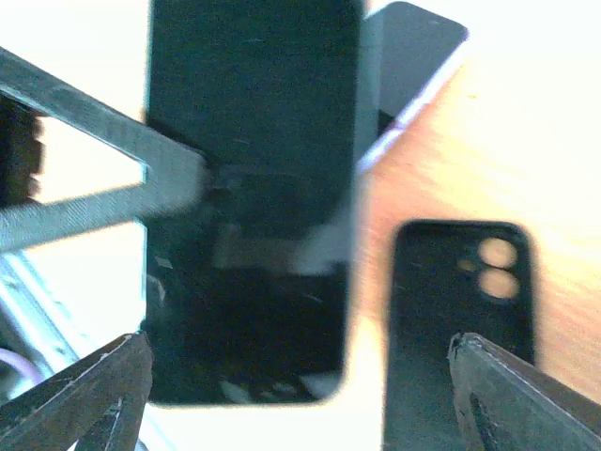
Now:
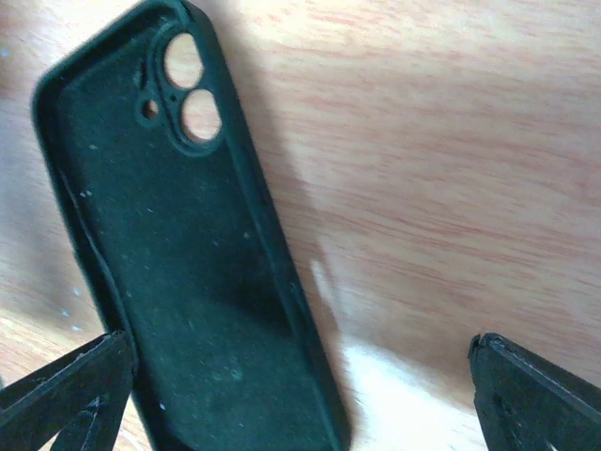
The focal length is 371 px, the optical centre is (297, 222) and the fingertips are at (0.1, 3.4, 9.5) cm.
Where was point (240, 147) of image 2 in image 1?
[525, 310]
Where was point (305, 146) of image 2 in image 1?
[557, 326]
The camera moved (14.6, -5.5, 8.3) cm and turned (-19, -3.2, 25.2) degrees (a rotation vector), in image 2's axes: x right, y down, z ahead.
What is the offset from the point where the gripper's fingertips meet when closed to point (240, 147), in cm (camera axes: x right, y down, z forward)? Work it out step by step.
Same point in image 1: (525, 310)
Lens distortion: small
Corrected for the turn = (525, 310) rotated by (19, 3.2, -25.2) degrees = (549, 74)
Disparity in x = 549 - 240 = 309 px
Pixels from centre = 549 - 297 = 252 px
Depth = (focal length × move right - pixels from centre × move ahead) / disparity = (371 × 14.6 - 252 × 8.3) / 309 = (5416.6 - 2091.6) / 309 = 3325 / 309 = 10.8 cm
Right of the camera = (x - centre x) × depth / focal length = (240 - 297) × 10.8 / 371 = -1.7 cm
Down from the camera = (y - centre y) × depth / focal length = (147 - 222) × 10.8 / 371 = -2.2 cm
Offset = (right, down, depth) - fingertips = (-1.7, -2.2, 10.8) - (0.1, 3.4, 9.5) = (-1.8, -5.6, 1.3) cm
Between the fingers? no
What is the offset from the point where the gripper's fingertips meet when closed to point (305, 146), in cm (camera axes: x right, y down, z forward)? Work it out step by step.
Same point in image 1: (557, 326)
Lens distortion: small
Corrected for the turn = (557, 326) rotated by (19, 3.2, -25.2) degrees = (586, 75)
Disparity in x = 586 - 305 = 281 px
Pixels from centre = 586 - 297 = 289 px
Depth = (focal length × move right - pixels from centre × move ahead) / disparity = (371 × 14.6 - 289 × 8.3) / 281 = (5416.6 - 2398.7) / 281 = 3017.9 / 281 = 10.7 cm
Right of the camera = (x - centre x) × depth / focal length = (305 - 297) × 10.7 / 371 = 0.2 cm
Down from the camera = (y - centre y) × depth / focal length = (146 - 222) × 10.7 / 371 = -2.2 cm
Offset = (right, down, depth) - fingertips = (0.2, -2.2, 10.7) - (0.1, 3.4, 9.5) = (0.1, -5.6, 1.2) cm
Between the fingers? no
